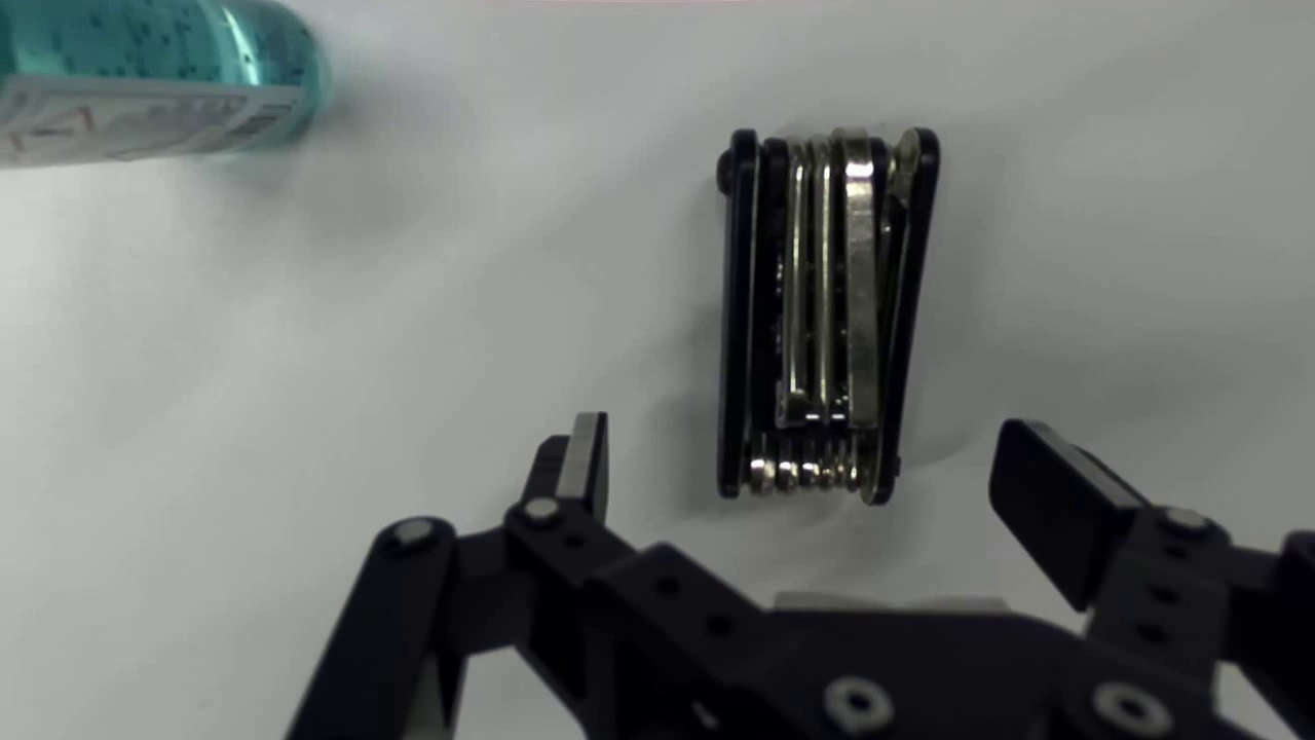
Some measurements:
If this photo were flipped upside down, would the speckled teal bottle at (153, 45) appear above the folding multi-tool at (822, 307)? No.
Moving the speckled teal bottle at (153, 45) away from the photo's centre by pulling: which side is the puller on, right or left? Left.
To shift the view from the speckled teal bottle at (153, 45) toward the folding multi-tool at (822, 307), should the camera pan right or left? Right.
